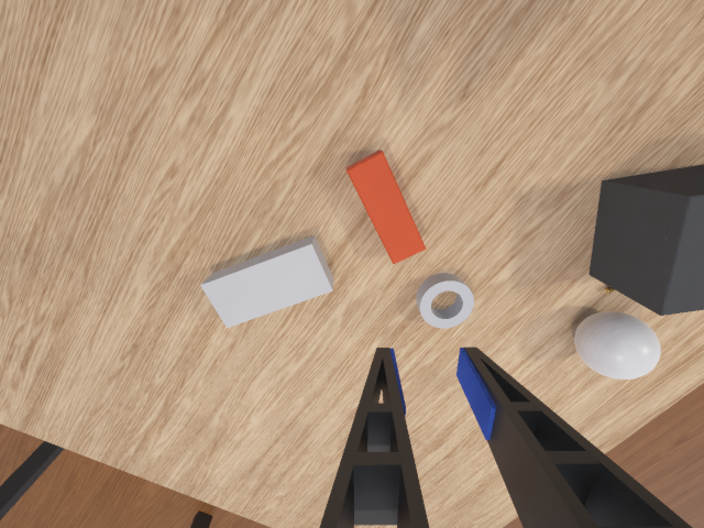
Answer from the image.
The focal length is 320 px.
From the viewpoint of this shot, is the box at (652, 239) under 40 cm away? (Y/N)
Y
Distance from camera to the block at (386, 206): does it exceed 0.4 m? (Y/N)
N
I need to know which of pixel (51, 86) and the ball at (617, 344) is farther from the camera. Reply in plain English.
Of pixel (51, 86) and the ball at (617, 344), the one with the larger depth is the ball at (617, 344).
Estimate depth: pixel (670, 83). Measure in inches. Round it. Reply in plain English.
The range from the camera to pixel (670, 83) is 10 in.
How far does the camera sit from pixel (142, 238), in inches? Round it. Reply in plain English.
The z-distance from the camera to pixel (142, 238) is 12 in.
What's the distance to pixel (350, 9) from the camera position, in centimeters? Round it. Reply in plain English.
The estimated depth of pixel (350, 9) from the camera is 24 cm.
